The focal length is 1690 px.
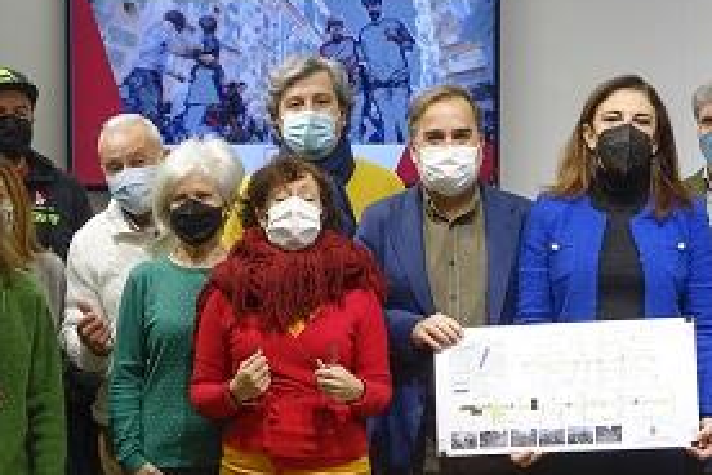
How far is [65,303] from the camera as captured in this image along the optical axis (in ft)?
13.9

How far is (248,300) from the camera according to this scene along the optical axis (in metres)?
3.58

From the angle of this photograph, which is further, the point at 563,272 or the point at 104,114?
the point at 104,114

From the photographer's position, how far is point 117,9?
586cm

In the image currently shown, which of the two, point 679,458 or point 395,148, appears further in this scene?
point 395,148

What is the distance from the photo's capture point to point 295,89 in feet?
13.0

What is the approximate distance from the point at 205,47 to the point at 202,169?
212cm

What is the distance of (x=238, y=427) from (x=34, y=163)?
1.37m

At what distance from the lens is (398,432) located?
3.74 meters

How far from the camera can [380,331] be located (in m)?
3.57

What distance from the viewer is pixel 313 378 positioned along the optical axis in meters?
3.54

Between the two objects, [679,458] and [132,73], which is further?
[132,73]

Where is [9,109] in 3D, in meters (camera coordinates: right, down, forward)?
(-0.92, -0.34, 4.51)

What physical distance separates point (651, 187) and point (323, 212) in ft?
2.32

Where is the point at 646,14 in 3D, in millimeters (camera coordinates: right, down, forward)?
(987, -756, 5816)

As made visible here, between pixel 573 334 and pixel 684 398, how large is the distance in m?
0.27

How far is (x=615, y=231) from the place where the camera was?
3629 millimetres

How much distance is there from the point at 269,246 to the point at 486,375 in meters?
0.54

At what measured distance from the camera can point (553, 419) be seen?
11.6ft

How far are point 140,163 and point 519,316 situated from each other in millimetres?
1101

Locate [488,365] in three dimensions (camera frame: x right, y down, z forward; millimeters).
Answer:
(281, 270, 3559)
